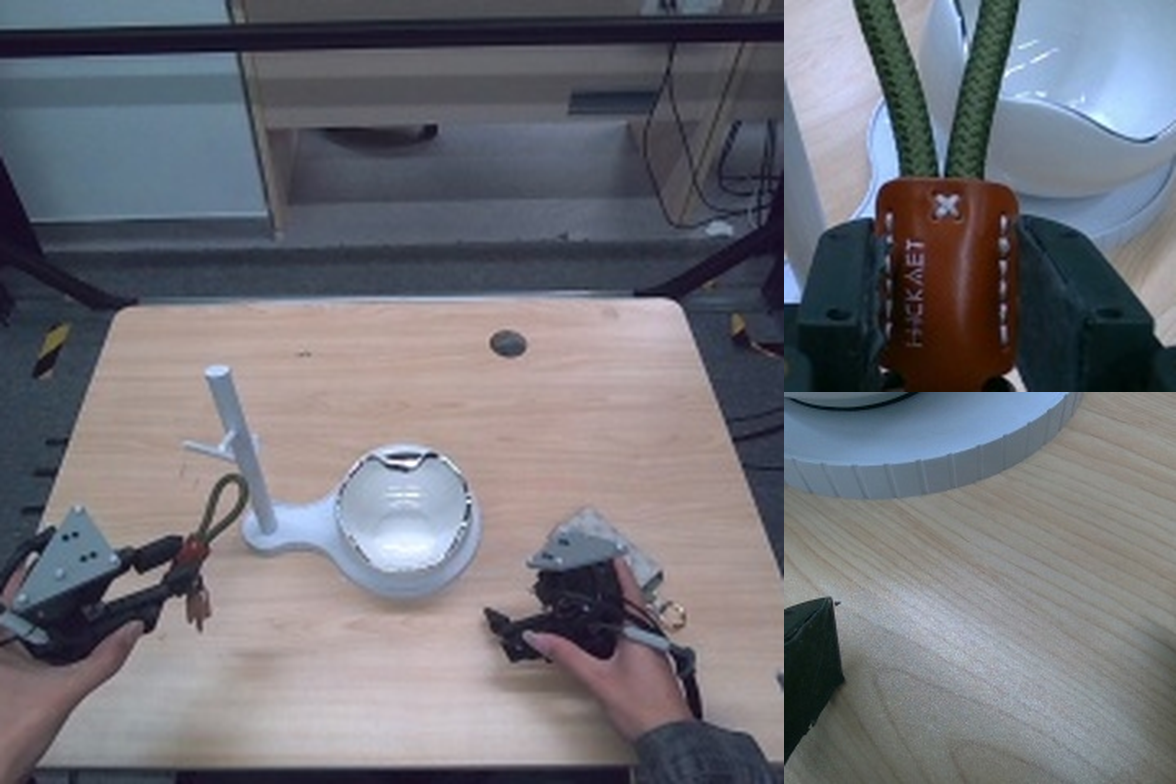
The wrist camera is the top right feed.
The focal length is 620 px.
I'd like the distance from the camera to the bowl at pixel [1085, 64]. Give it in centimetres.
35.0 cm

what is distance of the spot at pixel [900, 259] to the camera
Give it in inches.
3.7 in

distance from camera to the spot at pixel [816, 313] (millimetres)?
75 mm

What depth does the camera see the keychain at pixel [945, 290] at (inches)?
3.7 in

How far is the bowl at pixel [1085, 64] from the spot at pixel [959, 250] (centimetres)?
27.3 cm

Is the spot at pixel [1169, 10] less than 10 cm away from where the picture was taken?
no

